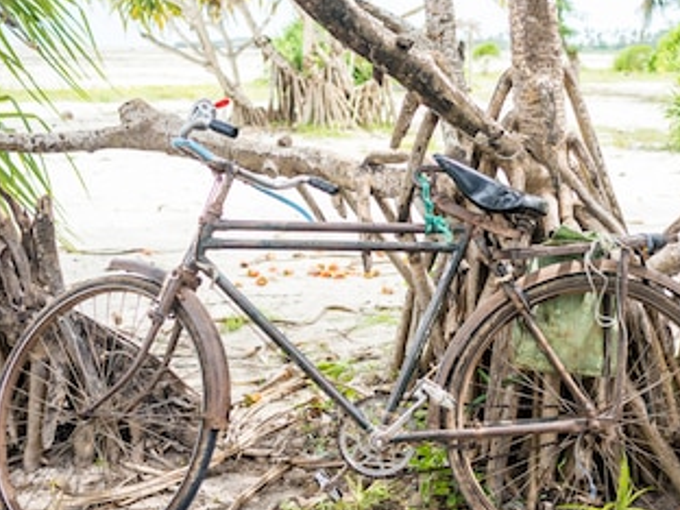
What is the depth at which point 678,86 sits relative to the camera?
14.0 meters

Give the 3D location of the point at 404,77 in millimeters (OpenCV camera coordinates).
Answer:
(168, -463, 2947)

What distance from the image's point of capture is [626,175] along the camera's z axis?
10415 millimetres

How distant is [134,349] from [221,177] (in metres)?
0.90

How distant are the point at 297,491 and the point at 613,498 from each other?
0.92m

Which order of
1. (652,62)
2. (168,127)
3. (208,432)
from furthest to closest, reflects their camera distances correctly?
(652,62), (168,127), (208,432)

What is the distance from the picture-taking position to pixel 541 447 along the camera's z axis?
311 centimetres

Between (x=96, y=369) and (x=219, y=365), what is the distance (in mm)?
846

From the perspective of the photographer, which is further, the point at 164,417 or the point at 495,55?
the point at 495,55

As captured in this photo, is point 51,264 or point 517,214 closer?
point 517,214

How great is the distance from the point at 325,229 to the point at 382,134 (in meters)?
13.7

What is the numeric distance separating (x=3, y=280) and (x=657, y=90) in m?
22.0

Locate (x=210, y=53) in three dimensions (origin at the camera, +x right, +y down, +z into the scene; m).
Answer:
(-1.96, -3.08, 17.63)

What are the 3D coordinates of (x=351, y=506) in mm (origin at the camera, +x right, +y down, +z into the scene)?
(34, 690, 3109)

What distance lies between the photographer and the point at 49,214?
380 cm

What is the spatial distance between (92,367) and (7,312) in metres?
0.35

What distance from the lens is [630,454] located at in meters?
3.20

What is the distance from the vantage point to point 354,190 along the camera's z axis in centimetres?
348

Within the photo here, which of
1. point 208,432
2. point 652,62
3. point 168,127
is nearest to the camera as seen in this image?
point 208,432

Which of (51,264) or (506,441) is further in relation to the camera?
(51,264)

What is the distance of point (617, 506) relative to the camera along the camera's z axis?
2963 mm

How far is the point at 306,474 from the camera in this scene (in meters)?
3.43

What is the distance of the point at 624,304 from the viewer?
2.89 meters
